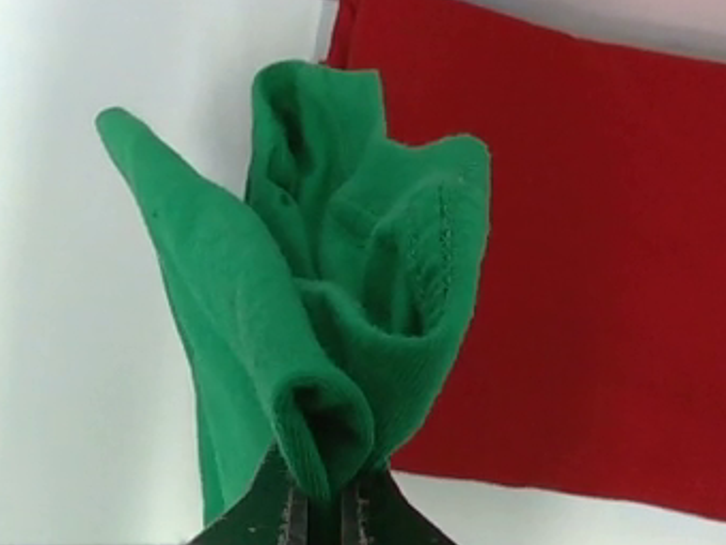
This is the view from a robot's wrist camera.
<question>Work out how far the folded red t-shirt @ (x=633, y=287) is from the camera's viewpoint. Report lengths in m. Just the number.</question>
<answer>0.428</answer>
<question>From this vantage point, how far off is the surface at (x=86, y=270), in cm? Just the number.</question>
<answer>41.3</answer>
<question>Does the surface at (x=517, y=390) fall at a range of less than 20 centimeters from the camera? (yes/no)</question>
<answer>No.</answer>
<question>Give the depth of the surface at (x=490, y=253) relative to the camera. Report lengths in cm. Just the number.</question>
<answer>41.6</answer>
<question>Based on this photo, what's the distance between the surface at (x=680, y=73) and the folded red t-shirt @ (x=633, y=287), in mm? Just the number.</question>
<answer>113</answer>
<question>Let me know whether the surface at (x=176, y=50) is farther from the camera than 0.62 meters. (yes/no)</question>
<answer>No.</answer>
